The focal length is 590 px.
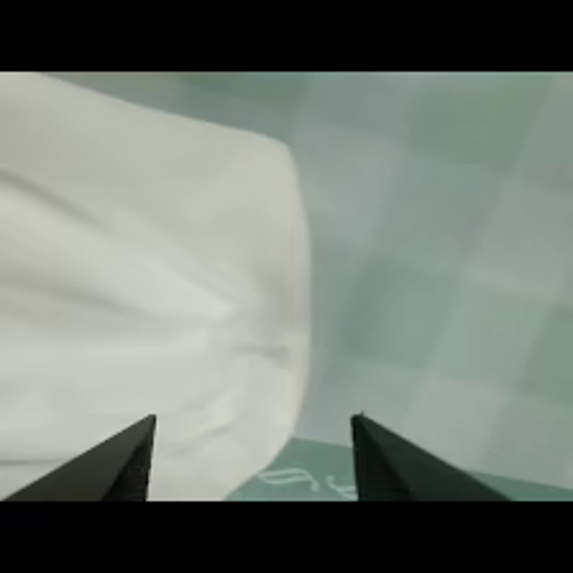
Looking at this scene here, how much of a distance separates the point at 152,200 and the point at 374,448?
110 millimetres

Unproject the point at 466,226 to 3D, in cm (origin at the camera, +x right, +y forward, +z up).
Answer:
(8.2, 22.1, 3.5)

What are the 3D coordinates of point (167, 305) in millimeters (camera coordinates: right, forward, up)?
(-30, 216, 5)

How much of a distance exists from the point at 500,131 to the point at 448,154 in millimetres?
20

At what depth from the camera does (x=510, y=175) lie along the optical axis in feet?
0.708

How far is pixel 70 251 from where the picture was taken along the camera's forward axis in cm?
20.5

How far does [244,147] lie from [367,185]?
4.6 cm

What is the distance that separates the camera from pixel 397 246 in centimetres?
22.0

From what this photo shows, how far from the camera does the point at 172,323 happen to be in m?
0.218

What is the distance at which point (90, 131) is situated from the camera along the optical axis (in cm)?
19.3

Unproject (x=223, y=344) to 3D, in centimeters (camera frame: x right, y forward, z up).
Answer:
(-1.0, 22.3, -0.9)

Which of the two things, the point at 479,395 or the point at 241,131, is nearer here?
the point at 241,131

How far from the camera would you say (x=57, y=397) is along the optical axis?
221 millimetres

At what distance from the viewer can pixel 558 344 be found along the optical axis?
24.3 cm

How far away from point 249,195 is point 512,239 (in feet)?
0.338

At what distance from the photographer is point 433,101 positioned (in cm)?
20.4

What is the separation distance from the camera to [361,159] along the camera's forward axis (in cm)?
20.7

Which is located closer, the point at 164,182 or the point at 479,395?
the point at 164,182

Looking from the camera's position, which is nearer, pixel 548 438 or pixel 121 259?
pixel 121 259

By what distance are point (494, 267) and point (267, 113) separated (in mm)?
106

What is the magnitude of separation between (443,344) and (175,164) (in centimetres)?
12.6
